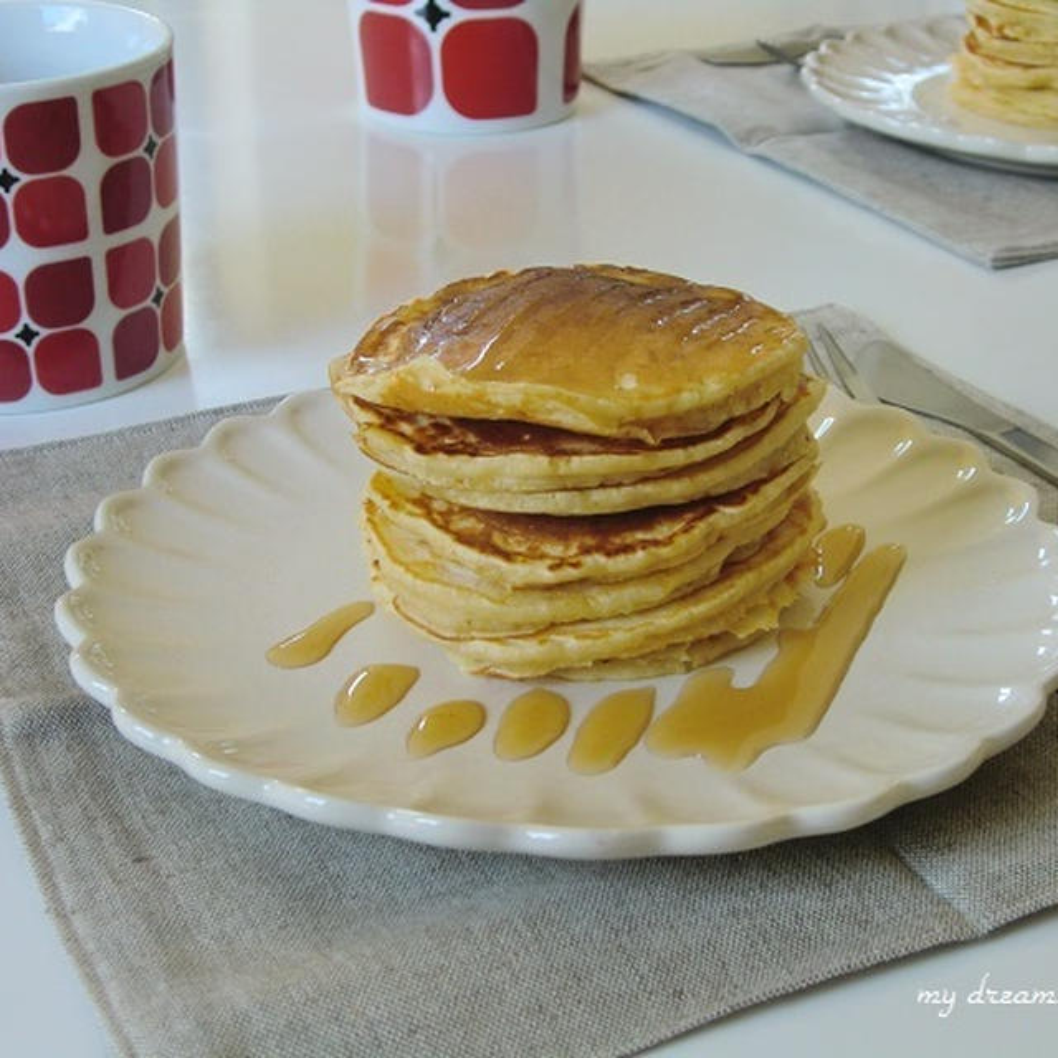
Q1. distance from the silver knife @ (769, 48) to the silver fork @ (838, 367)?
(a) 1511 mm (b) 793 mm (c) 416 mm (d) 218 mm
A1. (c) 416 mm

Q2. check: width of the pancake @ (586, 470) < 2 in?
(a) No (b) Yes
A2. (a) No

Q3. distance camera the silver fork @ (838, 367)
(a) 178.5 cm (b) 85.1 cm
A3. (b) 85.1 cm

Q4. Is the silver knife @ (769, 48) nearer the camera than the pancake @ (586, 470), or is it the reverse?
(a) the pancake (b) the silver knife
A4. (a) the pancake

